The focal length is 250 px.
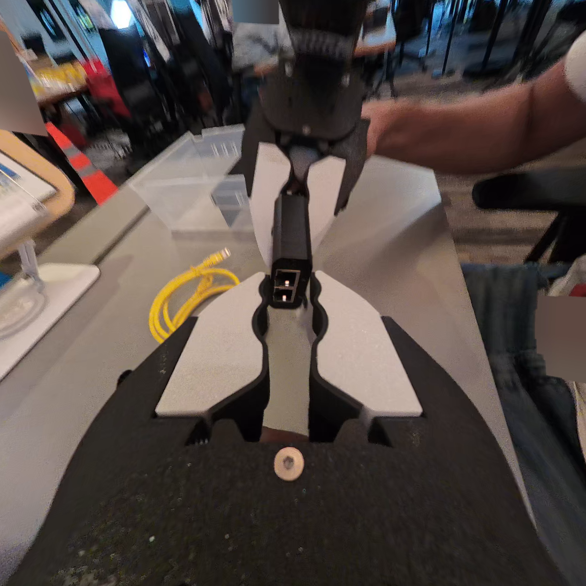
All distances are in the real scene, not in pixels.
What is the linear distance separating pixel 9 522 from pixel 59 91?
9.407 feet

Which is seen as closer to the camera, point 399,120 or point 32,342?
point 399,120

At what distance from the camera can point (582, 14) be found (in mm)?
1939

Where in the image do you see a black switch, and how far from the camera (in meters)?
(290,241), 0.131 meters

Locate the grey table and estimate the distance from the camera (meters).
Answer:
(396, 269), 0.317 meters

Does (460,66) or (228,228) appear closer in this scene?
(228,228)

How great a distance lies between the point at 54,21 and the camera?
400.0 cm

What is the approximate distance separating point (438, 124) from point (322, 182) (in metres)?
0.197

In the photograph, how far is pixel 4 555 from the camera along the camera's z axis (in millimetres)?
200

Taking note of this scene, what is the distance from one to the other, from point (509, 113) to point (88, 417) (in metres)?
0.586

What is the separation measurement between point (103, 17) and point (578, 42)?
4480mm

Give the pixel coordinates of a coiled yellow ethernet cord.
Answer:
(190,291)

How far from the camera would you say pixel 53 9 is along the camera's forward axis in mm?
3746

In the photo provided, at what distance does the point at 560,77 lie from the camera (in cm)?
26.1

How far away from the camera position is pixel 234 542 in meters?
0.040

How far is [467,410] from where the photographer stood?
2.47 inches

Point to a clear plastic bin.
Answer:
(187, 187)

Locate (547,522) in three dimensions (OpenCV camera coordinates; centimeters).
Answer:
(21.8, 19.7, 21.0)

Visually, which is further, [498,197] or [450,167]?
[498,197]

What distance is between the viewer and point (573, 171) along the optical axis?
1.191 ft

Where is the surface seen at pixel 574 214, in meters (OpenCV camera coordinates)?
(0.385, -0.108, 0.337)
